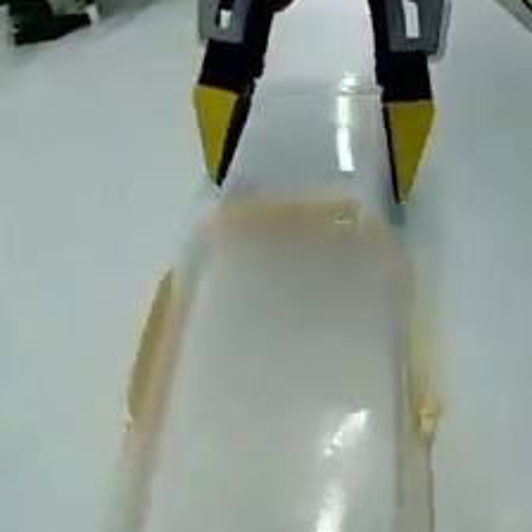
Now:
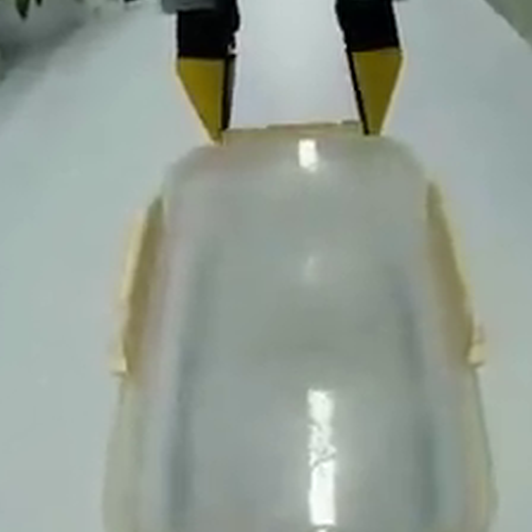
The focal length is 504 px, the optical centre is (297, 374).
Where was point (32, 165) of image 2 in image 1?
[135, 53]
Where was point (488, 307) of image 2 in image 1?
[441, 102]
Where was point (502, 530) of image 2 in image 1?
[443, 181]
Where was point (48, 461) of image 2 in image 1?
[135, 155]
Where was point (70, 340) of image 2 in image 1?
[161, 111]
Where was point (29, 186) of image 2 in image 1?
[134, 61]
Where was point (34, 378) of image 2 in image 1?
[132, 127]
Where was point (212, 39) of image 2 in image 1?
moved
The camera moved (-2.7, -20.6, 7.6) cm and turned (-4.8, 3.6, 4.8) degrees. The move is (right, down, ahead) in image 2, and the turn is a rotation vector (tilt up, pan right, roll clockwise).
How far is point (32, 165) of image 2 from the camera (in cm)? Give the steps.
In image 1: (135, 53)
Lens distortion: too large to triangulate
Depth by eye ≈ 32.9 cm
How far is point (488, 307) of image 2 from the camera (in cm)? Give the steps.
In image 1: (441, 102)
Lens distortion: too large to triangulate
Depth by eye ≈ 24.0 cm
